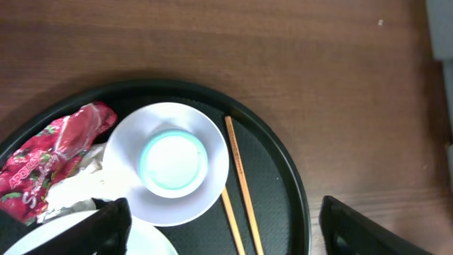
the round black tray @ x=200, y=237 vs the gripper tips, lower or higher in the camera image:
lower
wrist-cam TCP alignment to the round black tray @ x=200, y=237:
3.1 centimetres to the left, 16.6 centimetres down
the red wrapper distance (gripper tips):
22.8 centimetres
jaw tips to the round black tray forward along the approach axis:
11.7 centimetres
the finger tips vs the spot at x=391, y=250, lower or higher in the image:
higher
